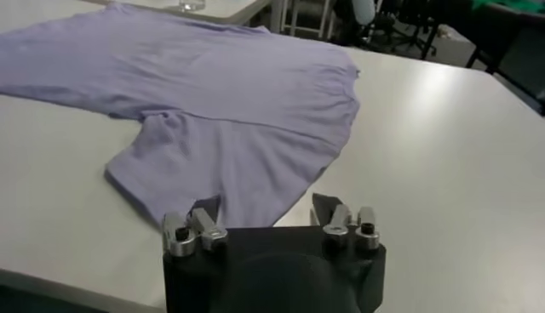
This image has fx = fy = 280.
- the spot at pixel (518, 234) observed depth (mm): 241
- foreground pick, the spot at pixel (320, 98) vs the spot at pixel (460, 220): spot at pixel (460, 220)
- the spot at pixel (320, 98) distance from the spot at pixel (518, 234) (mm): 263
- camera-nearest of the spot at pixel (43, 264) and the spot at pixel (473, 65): spot at pixel (43, 264)
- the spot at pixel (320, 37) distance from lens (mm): 3448
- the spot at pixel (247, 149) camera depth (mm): 290
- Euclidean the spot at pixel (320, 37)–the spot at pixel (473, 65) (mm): 1670
